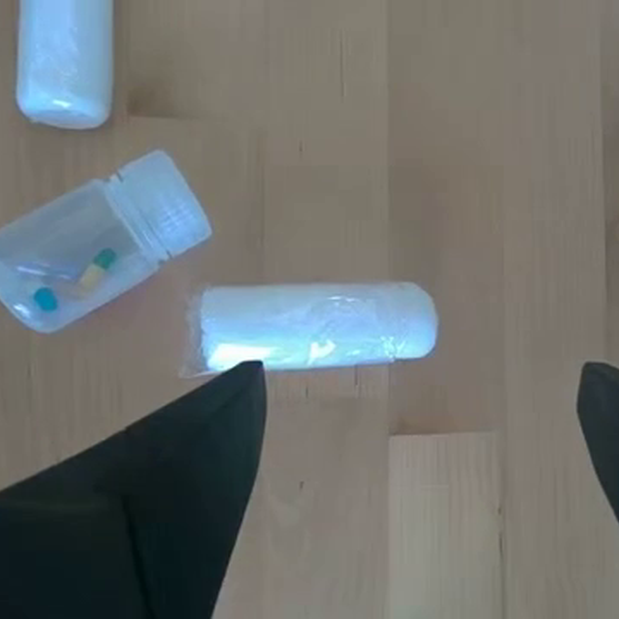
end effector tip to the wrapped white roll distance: 8.0 centimetres.
